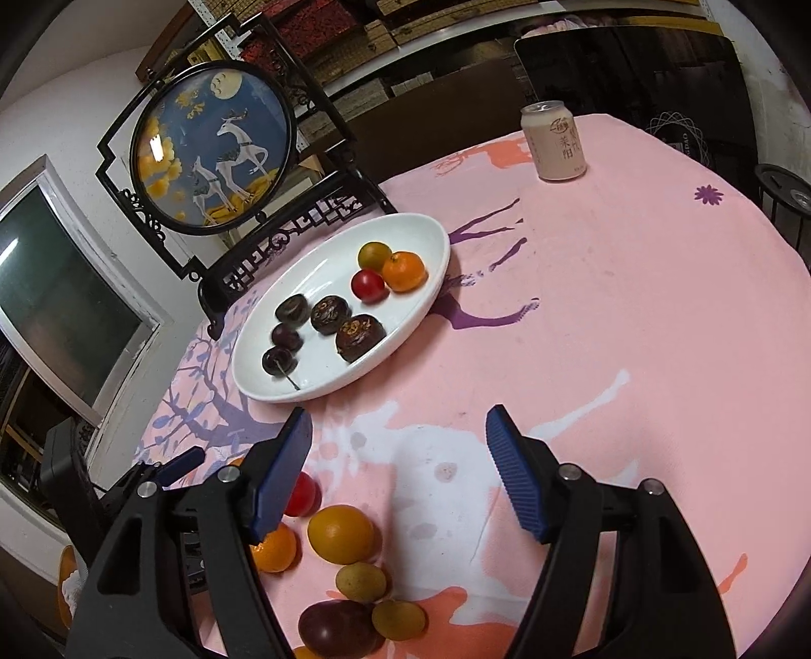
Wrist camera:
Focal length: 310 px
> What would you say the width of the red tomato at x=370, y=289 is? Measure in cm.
3.4 centimeters.
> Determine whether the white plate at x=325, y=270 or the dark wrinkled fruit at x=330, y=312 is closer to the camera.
The dark wrinkled fruit.
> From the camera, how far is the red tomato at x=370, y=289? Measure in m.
0.279 meters.
